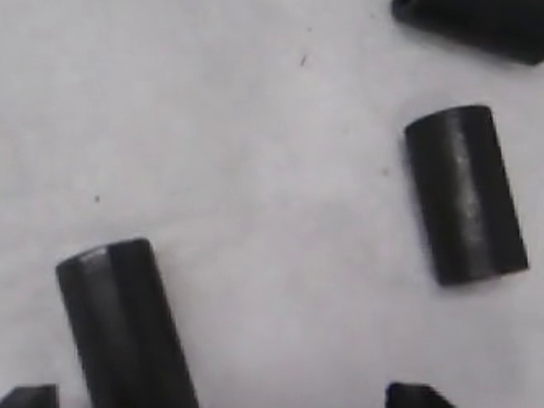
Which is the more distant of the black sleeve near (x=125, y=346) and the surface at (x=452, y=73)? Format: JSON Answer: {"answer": "surface at (x=452, y=73)"}
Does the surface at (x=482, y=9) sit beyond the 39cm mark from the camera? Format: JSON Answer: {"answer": false}
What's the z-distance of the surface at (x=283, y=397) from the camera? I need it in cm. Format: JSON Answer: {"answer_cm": 15.0}
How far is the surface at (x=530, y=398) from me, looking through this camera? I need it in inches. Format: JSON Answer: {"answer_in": 6.5}
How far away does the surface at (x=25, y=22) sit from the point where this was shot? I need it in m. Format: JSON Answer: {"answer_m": 0.148}
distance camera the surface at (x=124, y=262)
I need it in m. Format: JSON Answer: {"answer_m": 0.134}
